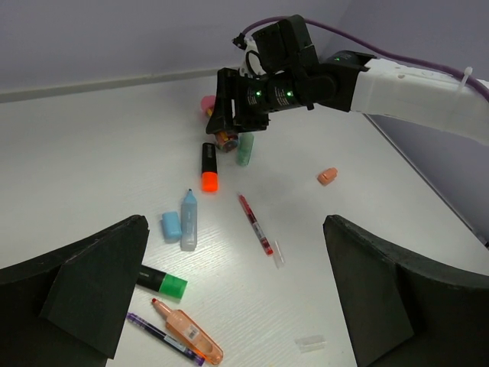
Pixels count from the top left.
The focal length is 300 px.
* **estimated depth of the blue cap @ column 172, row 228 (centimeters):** 44
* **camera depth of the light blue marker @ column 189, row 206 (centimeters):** 48
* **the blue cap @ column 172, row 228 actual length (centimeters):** 5
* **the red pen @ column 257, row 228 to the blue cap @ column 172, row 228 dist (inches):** 5
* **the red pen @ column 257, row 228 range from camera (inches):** 20
